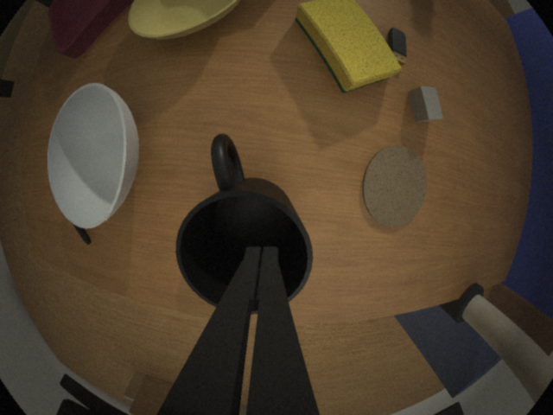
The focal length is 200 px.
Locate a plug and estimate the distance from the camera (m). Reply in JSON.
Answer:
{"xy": [397, 44], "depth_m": 0.145}

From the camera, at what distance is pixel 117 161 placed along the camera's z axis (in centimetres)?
17.1

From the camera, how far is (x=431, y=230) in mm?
208

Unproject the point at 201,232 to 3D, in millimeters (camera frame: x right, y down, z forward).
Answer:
(-58, 19, 149)

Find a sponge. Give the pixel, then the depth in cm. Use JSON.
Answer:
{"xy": [347, 42], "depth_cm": 13.3}

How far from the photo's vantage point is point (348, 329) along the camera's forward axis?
122.0 centimetres

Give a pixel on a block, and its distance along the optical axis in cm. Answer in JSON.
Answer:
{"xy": [425, 104], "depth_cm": 15.0}

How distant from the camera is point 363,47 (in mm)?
134

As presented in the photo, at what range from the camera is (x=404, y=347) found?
4.446 feet

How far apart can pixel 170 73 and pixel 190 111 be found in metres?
0.06

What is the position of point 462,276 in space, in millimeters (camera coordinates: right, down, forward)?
(329, 121, 234)

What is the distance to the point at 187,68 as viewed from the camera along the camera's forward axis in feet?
0.52

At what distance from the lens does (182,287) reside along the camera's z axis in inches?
8.30

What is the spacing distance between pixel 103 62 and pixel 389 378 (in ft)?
9.88

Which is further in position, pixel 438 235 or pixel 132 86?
pixel 438 235

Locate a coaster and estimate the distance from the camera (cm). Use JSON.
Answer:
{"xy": [394, 185], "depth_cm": 18.9}

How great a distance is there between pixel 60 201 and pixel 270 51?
27.5 centimetres

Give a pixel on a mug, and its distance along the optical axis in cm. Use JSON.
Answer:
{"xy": [240, 228], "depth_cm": 19.3}

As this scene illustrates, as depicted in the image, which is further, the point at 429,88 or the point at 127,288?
the point at 127,288

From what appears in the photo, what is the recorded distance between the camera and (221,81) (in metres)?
0.16

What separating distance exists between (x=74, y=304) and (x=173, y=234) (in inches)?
93.41

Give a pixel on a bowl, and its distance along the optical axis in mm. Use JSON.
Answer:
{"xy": [92, 155], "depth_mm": 165}

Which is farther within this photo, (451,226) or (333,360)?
(333,360)
